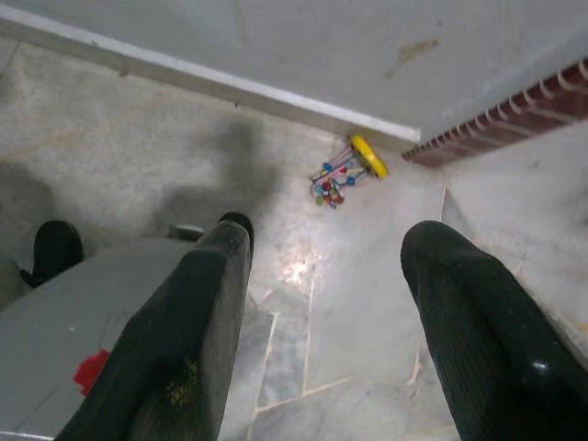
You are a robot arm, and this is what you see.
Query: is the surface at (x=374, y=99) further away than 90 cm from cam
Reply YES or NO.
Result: NO
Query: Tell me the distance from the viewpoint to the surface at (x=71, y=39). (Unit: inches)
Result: Around 20.8 in.
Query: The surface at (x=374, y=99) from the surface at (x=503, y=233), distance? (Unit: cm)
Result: Estimated: 37.6 cm.
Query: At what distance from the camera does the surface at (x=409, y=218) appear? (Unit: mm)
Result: It's roughly 674 mm from the lens.
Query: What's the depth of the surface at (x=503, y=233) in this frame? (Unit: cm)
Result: I'd estimate 66.5 cm.
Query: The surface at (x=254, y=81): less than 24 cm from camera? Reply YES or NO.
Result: NO
